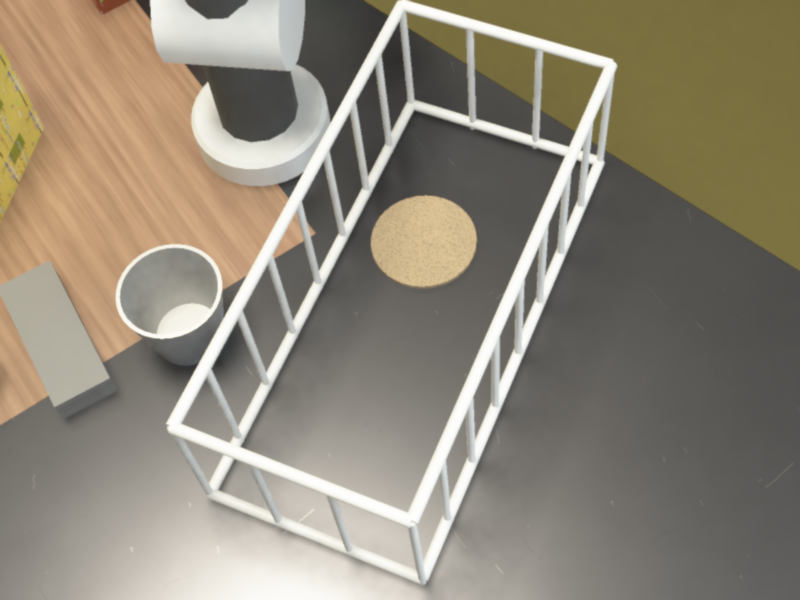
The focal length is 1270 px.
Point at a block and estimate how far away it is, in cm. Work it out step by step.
Position in the image: (57, 340)
Edges: (29, 353), (84, 326)
Span in the image = sqrt((84 - 29)**2 + (353 - 326)**2) = 61 px
Actual span ~ 4.9 cm
Depth = focal length * actual span / span in the image = 1270 * 4.9 / 61 = 102.0 cm
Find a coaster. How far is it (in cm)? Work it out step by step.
Position in the image: (423, 242)
Edges: (371, 242), (476, 242)
Span in the image = 476 - 371 = 105 px
Actual span ~ 9.0 cm
Depth = focal length * actual span / span in the image = 1270 * 9.0 / 105 = 108.9 cm
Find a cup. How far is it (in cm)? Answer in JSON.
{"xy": [173, 301], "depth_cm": 106.8}
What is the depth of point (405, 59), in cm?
109.7
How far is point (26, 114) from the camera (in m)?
1.141
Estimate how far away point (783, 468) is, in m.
0.975
